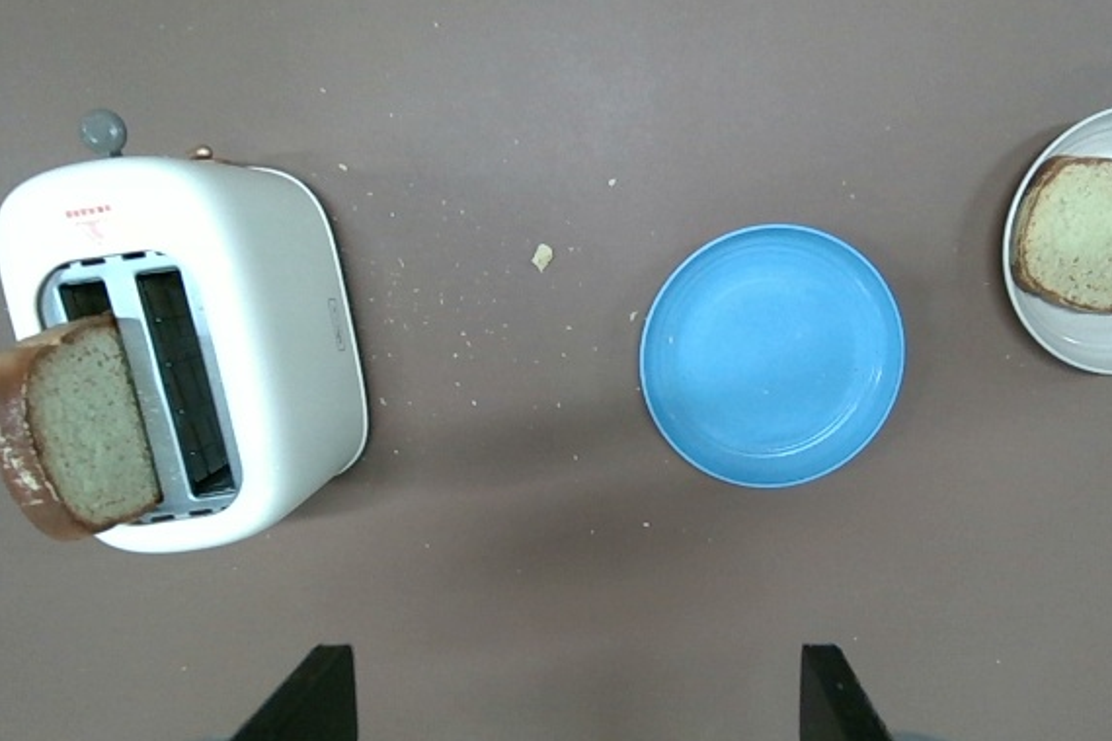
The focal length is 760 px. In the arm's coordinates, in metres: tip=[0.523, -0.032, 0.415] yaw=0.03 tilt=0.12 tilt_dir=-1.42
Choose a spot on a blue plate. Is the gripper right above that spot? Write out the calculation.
Blue plate: pixel (771, 348)
Going straight down, the gripper lands at: (606, 340)
Error right in the image ≈ 0.125 m
Error up in the image ≈ -0.008 m
Image right, in the arm's axes = (cos(yaw), sin(yaw)) = (cos(0.03), sin(0.03)) = (1.000, 0.030)
Image up, in the arm's axes = (-sin(yaw), cos(yaw)) = (-0.030, 1.000)
Move = error right × image right + error up × image up = 0.125 × (1.000, 0.030) + (-0.008) × (-0.030, 1.000) = (0.125, -0.004) m
Goal = tip + move = (0.523, -0.032) + (0.125, -0.004) = (0.648, -0.036) m
Distance to move = √(0.125² + (-0.004)²) = 0.125 m
Lined up (within 0.02 m)? 0.125 ≥ 0.02, so no
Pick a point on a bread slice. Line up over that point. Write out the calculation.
Bread slice: pixel (79, 463)
Going straight down, the gripper lands at: (606, 340)
Error right in the image ≈ -0.259 m
Error up in the image ≈ -0.021 m
Image right, in the arm's axes = (cos(yaw), sin(yaw)) = (cos(0.03), sin(0.03)) = (1.000, 0.030)
Image up, in the arm's axes = (-sin(yaw), cos(yaw)) = (-0.030, 1.000)
Move = error right × image right + error up × image up = -0.259 × (1.000, 0.030) + (-0.021) × (-0.030, 1.000) = (-0.258, -0.029) m
Goal = tip + move = (0.523, -0.032) + (-0.258, -0.029) = (0.265, -0.061) m
Distance to move = √((-0.258)² + (-0.029)²) = 0.260 m
Lined up to begin with (within 0.02 m)? 0.260 ≥ 0.02, so no
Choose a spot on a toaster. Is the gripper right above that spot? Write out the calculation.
Toaster: pixel (213, 260)
Going straight down, the gripper lands at: (606, 340)
Error right in the image ≈ -0.208 m
Error up in the image ≈ 0.074 m
Image right, in the arm's axes = (cos(yaw), sin(yaw)) = (cos(0.03), sin(0.03)) = (1.000, 0.030)
Image up, in the arm's axes = (-sin(yaw), cos(yaw)) = (-0.030, 1.000)
Move = error right × image right + error up × image up = -0.208 × (1.000, 0.030) + 0.074 × (-0.030, 1.000) = (-0.210, 0.068) m
Goal = tip + move = (0.523, -0.032) + (-0.210, 0.068) = (0.313, 0.036) m
Distance to move = √((-0.210)² + 0.068²) = 0.221 m
Lined up (within 0.02 m)? 0.221 ≥ 0.02, so no
